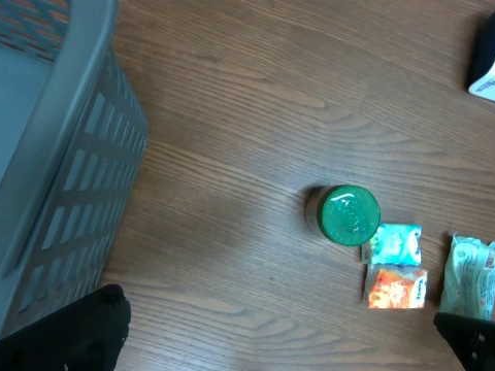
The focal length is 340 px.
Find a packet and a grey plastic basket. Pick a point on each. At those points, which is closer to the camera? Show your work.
Packet: at (395, 288), depth ≈ 41.0 cm
Grey plastic basket: at (54, 120), depth ≈ 13.3 cm
Depths: 13.3 < 41.0
Answer: grey plastic basket
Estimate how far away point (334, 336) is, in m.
0.43
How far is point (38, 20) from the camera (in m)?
0.27
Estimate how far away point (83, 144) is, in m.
0.20
